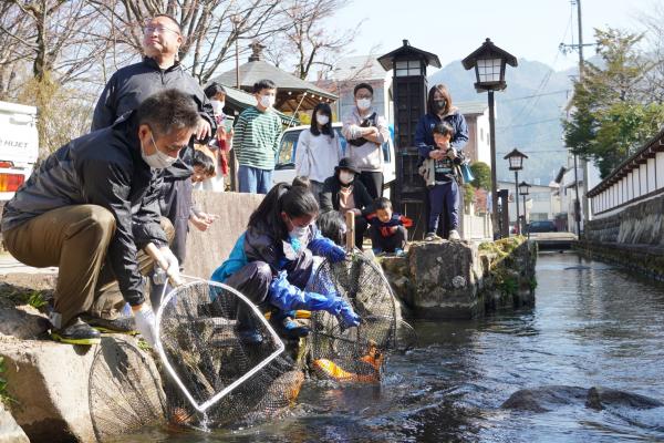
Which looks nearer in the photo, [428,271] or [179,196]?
[179,196]

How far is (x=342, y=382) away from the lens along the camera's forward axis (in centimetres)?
539

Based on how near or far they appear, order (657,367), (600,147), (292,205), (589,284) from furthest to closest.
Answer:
(600,147) → (589,284) → (657,367) → (292,205)

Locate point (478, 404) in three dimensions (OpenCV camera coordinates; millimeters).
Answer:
(883, 1103, 4852)

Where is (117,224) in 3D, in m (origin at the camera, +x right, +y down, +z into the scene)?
(-1.01, 0.01, 3.80)

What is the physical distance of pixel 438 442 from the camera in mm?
4016

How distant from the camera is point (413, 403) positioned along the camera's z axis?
4.88m

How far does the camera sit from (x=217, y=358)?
438cm

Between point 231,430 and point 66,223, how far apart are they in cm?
134

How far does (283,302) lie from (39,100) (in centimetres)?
1228

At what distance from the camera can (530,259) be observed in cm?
1173

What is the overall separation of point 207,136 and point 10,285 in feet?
5.23

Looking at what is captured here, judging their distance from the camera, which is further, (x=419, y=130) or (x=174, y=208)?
(x=419, y=130)

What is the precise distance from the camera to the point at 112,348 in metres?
3.97

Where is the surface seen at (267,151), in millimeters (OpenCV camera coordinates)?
(-670, -727, 8336)

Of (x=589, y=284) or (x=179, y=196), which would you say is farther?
(x=589, y=284)

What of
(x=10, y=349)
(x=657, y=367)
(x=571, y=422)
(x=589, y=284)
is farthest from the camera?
(x=589, y=284)

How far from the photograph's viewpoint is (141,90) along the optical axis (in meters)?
4.95

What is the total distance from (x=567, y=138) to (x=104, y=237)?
143ft

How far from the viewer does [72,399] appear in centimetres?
367

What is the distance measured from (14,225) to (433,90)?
588cm

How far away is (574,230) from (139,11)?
5221 centimetres

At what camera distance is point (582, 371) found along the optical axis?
6.02 meters
